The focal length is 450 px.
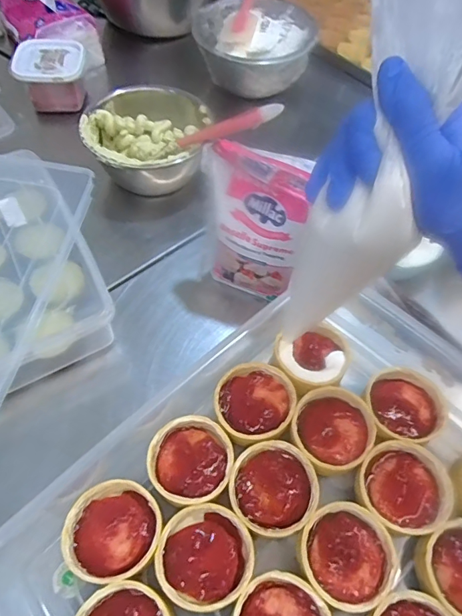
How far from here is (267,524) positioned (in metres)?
0.334

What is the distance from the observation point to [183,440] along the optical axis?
36.2 cm

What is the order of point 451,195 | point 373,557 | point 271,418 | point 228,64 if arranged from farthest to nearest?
point 228,64, point 271,418, point 373,557, point 451,195

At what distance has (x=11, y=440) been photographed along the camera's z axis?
0.447 m

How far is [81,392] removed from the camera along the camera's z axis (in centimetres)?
48.6

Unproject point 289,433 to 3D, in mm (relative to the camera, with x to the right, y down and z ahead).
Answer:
(47, 102, 362)

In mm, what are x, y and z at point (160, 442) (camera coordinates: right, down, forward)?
(-57, 108, 355)

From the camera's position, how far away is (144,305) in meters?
0.548

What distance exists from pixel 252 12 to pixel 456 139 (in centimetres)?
63.5

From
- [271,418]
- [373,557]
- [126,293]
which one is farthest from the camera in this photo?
[126,293]

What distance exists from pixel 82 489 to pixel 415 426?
0.275m

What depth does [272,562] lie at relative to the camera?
0.331 meters

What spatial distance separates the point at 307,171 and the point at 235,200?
77mm

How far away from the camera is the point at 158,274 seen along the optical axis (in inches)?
22.17

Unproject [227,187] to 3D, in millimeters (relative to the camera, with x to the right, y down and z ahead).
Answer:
(-3, -122, 456)

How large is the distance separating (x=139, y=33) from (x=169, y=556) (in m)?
0.892

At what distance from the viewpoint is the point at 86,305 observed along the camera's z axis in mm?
448

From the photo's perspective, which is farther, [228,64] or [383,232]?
[228,64]

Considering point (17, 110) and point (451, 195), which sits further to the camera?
point (17, 110)

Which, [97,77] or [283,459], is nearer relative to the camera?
[283,459]

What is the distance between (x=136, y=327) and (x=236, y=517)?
0.897 ft

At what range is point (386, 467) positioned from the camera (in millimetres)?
354

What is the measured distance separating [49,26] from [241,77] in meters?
0.321
